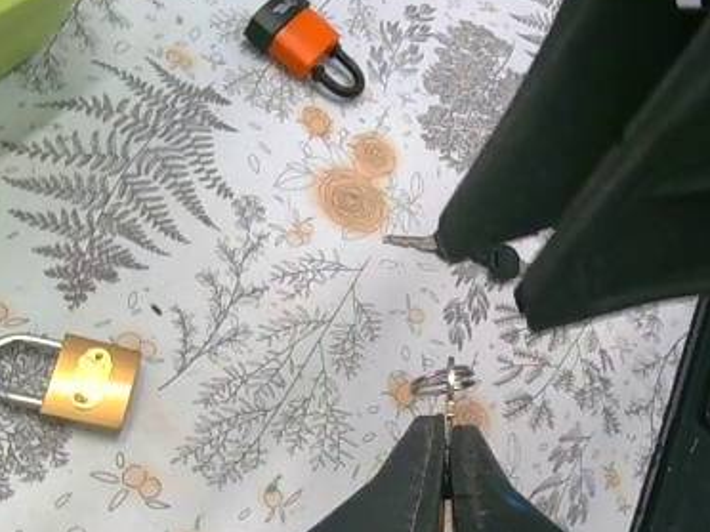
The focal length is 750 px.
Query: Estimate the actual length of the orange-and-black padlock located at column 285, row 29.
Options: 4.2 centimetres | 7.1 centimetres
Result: 7.1 centimetres
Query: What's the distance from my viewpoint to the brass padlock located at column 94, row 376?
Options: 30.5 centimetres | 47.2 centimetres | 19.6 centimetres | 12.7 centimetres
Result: 30.5 centimetres
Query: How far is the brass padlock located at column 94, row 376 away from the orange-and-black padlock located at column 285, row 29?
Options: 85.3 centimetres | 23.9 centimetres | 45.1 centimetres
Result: 23.9 centimetres
